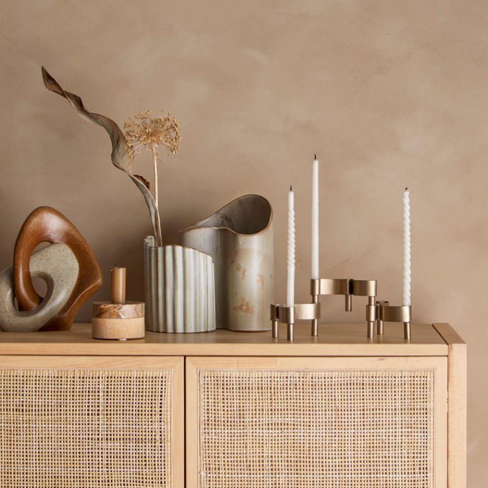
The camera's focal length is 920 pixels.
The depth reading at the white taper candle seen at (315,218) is 5.9 feet.
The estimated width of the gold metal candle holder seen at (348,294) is 0.4 feet.
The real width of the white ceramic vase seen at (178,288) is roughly 0.5 feet.
